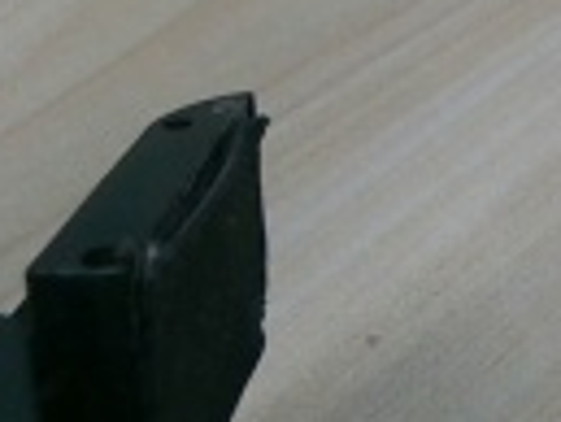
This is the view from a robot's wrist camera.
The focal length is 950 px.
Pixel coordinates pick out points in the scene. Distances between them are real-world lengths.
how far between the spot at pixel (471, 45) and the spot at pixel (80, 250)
It comes to 112 millimeters.
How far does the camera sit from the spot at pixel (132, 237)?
Somewhere near 73 millimeters.
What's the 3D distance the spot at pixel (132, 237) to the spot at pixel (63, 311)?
About 7 millimeters.
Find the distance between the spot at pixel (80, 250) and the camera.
That's 72 millimeters.
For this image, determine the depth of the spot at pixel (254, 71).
Approximately 166 millimeters.
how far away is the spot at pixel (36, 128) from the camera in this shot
Its depth is about 161 millimeters.
